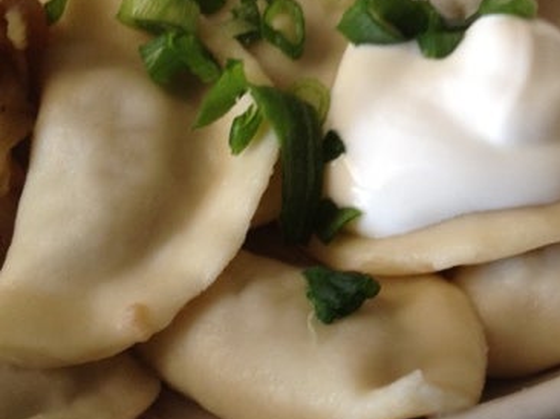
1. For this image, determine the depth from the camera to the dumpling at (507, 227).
13.3 inches
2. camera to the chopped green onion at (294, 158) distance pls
13.5 inches
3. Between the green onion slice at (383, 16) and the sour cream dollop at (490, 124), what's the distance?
1.4 inches
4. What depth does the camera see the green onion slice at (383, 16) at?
13.9 inches
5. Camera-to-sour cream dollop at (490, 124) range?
13.2 inches
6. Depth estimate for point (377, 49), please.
13.8 inches
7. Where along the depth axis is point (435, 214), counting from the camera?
13.3 inches
